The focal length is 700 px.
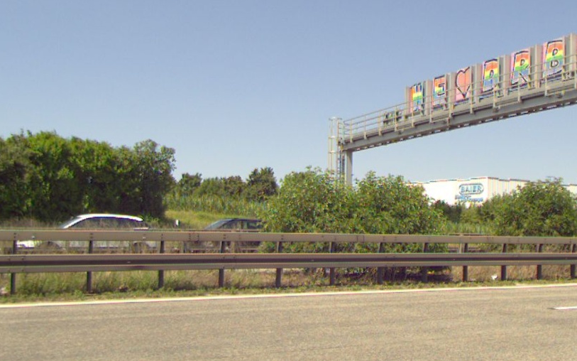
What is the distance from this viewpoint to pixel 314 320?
977cm

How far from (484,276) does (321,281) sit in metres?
5.17

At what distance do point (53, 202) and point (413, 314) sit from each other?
2912 centimetres

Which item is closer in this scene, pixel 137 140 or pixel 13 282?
pixel 13 282

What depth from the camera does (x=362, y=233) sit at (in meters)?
16.0

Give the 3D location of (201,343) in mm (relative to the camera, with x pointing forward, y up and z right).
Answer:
(7878, -1776, -972)

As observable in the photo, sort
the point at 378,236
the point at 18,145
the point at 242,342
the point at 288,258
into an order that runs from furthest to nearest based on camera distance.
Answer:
the point at 18,145 → the point at 378,236 → the point at 288,258 → the point at 242,342

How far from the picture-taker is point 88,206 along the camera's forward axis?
36.7m

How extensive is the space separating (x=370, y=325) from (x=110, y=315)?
3.66 metres

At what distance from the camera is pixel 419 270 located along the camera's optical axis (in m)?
18.8

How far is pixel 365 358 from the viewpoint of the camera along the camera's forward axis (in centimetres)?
717

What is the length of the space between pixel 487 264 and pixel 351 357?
12.7 metres

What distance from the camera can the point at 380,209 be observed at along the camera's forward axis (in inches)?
686

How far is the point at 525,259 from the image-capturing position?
59.5 ft

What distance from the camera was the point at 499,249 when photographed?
17629 millimetres

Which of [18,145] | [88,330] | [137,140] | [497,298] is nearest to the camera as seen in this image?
[88,330]

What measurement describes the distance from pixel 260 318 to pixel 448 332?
8.64ft

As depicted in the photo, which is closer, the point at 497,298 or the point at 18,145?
the point at 497,298

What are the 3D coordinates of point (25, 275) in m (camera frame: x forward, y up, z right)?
(13.12, -1.70, -4.88)

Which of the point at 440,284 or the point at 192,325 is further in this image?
the point at 440,284

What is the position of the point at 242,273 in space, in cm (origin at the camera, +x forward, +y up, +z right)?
(1524, -196, -100)

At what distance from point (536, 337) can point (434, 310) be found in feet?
8.30

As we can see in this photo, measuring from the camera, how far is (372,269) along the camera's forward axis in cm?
1686
